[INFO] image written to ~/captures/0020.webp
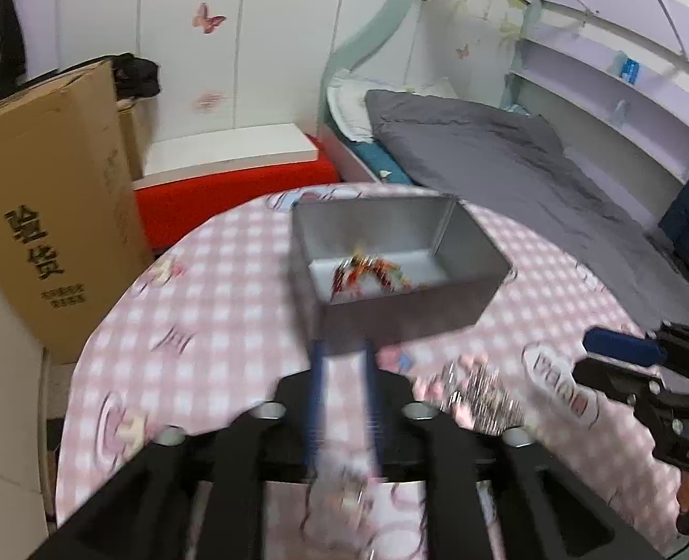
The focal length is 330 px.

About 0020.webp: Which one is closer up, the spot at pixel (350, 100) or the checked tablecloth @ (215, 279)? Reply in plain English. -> The checked tablecloth @ (215, 279) is closer to the camera.
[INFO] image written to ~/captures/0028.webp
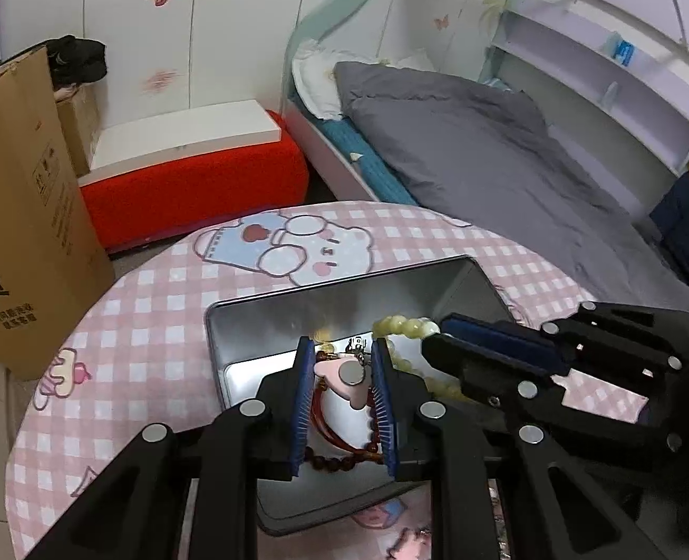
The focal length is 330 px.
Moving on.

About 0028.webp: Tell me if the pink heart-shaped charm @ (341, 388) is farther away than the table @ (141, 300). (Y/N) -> N
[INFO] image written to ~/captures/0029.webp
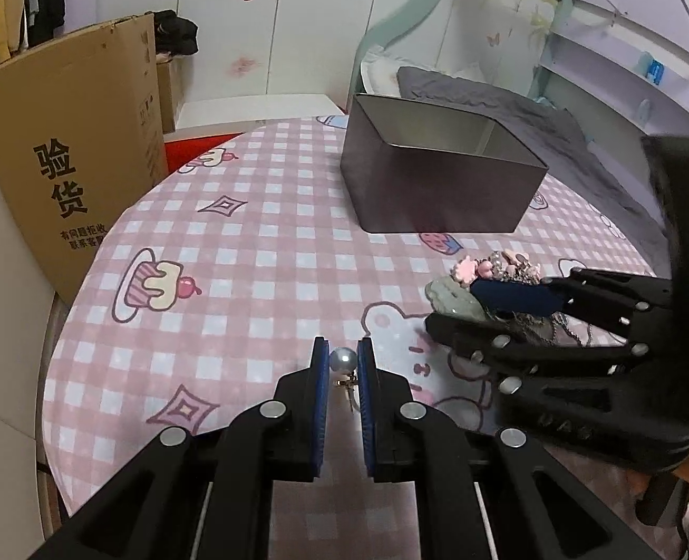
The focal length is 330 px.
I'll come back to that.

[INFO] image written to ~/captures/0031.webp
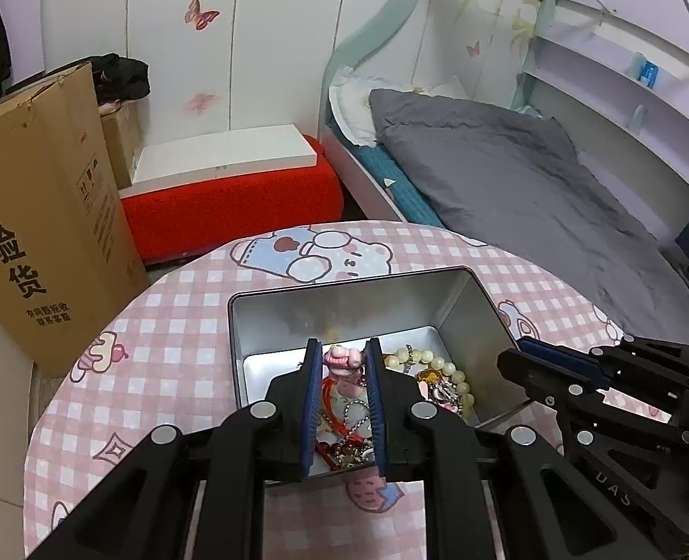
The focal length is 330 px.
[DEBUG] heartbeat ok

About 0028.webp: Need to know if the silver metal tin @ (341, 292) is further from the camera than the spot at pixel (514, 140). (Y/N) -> N
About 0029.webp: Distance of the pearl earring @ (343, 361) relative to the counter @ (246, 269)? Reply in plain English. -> I'd say 3.5 in.
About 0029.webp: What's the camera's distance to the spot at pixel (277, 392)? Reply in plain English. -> Close to 3.6 in.
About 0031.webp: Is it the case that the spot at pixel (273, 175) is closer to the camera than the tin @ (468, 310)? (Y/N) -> N
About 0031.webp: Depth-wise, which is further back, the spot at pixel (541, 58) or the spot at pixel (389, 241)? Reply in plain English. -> The spot at pixel (541, 58), I'd say.
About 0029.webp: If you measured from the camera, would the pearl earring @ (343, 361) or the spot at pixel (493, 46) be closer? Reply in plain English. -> The pearl earring @ (343, 361) is closest.
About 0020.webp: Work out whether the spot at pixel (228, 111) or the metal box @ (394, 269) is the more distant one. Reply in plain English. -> The farther one is the spot at pixel (228, 111).
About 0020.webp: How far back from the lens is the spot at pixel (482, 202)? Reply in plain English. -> Its depth is about 32.2 in.
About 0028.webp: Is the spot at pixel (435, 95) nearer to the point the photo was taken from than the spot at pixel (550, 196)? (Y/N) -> N
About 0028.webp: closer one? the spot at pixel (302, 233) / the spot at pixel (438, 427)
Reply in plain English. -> The spot at pixel (438, 427) is nearer the lens.
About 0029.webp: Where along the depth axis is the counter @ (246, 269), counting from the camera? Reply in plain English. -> It's about 7.2 in away.
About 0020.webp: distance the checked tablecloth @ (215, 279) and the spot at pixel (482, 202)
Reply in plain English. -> That's roughly 30.3 in.
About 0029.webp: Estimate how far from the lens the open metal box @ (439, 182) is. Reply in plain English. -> Somewhere near 7.7 in.
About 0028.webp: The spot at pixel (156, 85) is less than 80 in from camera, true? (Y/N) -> Y
